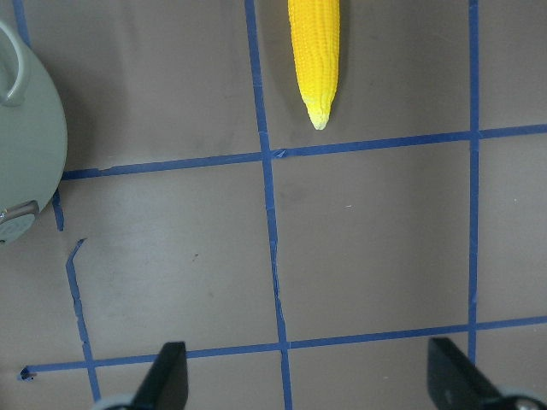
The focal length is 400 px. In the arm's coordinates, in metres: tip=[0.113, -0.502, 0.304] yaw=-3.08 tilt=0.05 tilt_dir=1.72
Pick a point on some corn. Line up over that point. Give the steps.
Corn: at (314, 19)
Spot straight below the gripper: (285, 218)
Gap right in the image ≈ 0.029 m
Gap up in the image ≈ 0.203 m
Image right, in the arm's axes = (cos(yaw), sin(yaw)) = (cos(-3.08), sin(-3.08)) = (-0.998, -0.062)
Image up, in the arm's axes = (-sin(yaw), cos(yaw)) = (0.062, -0.998)
Move = gap right × image right + gap up × image up = 0.029 × (-0.998, -0.062) + 0.203 × (0.062, -0.998) = (-0.016, -0.204) m
Goal = tip + move = (0.113, -0.502) + (-0.016, -0.204) = (0.097, -0.706) m
Length of the move = √((-0.016)² + (-0.204)²) = 0.205 m
Already lined up (within 0.02 m)? 0.205 ≥ 0.02, so no
